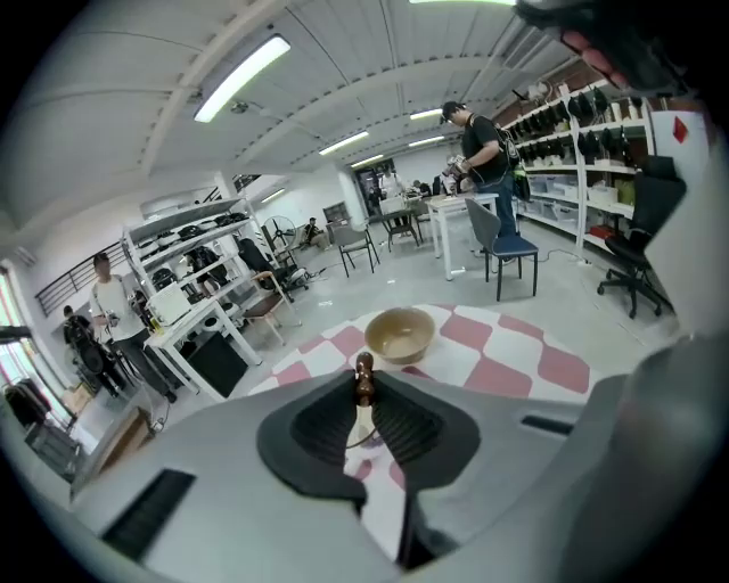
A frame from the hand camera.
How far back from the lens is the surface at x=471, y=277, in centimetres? The depth is 165 centimetres.
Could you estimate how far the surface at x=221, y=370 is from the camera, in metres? I'd estimate 1.19 metres.
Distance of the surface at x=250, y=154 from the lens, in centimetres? Roughly 241 centimetres.
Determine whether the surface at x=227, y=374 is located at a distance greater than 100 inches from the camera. Nope
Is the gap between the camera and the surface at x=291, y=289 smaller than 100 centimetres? Nope
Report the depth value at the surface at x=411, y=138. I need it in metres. About 4.19 metres.
